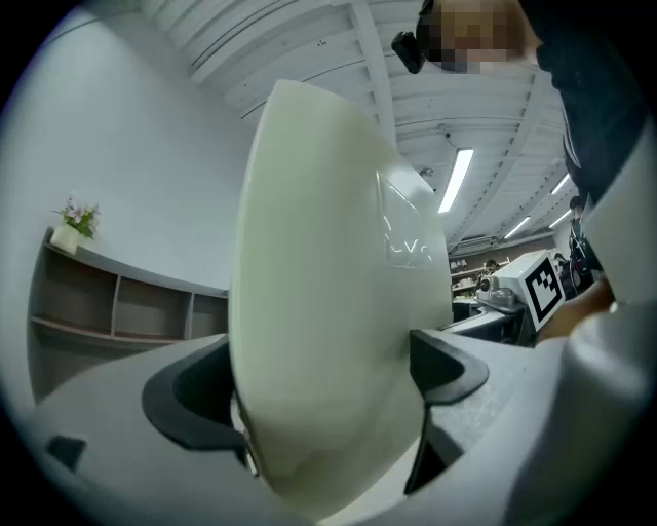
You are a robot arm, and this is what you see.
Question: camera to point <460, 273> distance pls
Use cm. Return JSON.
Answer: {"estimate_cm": 416.5}

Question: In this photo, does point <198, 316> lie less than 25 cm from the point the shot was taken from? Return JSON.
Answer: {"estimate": false}

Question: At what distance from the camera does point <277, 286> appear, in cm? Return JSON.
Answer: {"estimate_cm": 7.7}

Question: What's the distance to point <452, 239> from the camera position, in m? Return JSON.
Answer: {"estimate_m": 4.117}

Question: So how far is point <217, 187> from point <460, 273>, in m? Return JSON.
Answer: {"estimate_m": 6.113}

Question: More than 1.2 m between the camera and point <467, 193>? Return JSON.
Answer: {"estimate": true}

